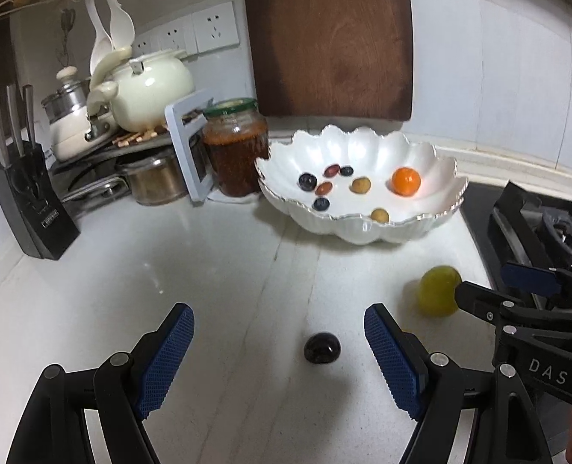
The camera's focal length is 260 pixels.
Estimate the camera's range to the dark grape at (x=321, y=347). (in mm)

Estimated at 189 mm.

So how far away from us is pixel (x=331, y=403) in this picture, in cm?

16.9 cm or so.

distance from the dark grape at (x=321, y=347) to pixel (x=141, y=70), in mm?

approx 440 mm

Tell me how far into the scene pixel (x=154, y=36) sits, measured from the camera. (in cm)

It's roughly 37.9 cm from the lens.

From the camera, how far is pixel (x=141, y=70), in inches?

Pixel (x=141, y=70) sits about 12.0 in away.

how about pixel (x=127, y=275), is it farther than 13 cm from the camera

Yes.

